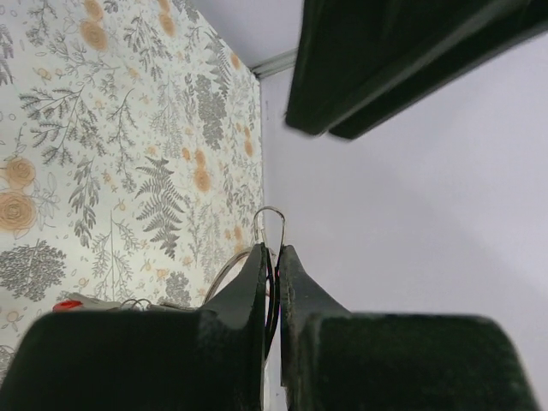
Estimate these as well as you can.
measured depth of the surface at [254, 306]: 0.080 meters
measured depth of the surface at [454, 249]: 0.636 meters
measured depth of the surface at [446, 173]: 0.676 meters
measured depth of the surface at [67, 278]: 0.353 meters
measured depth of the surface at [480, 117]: 0.672 meters
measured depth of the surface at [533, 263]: 0.577 meters
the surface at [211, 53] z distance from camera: 0.704 meters
